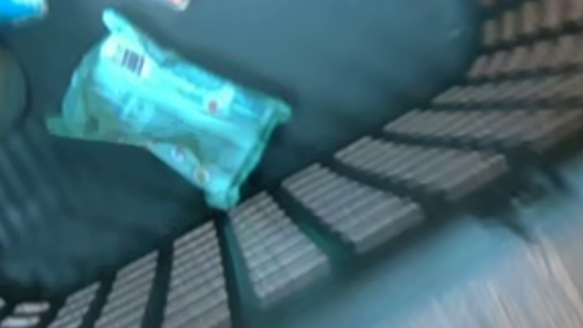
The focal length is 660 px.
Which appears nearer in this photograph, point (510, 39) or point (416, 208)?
point (416, 208)

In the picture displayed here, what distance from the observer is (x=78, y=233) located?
0.416 m

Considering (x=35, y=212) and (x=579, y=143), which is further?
(x=35, y=212)

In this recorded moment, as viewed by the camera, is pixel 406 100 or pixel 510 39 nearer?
pixel 510 39

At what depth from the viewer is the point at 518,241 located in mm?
184

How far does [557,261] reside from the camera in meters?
0.481

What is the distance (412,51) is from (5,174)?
0.871 ft

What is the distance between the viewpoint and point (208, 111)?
0.394 metres

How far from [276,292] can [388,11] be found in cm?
27.2

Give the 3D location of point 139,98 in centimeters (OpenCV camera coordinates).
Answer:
(-8.8, -3.9, 39.6)

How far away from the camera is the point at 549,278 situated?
480 mm

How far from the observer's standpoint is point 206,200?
410 mm

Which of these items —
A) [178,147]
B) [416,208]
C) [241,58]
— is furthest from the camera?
[241,58]

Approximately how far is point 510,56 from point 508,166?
19.4cm

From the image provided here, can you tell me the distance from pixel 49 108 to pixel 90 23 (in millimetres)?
58

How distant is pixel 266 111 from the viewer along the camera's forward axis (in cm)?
39.7

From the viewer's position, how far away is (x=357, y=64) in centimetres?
43.2

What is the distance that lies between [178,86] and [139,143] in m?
0.040

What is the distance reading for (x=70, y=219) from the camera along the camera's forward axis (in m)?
0.415

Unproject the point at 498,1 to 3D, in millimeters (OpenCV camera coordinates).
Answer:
(131, -103, 405)

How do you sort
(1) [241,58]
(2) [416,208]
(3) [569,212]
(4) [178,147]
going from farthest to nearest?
(1) [241,58], (4) [178,147], (2) [416,208], (3) [569,212]

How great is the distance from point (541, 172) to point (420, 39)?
259 mm

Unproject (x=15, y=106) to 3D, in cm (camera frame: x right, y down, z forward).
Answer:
(-15.7, -3.3, 39.2)
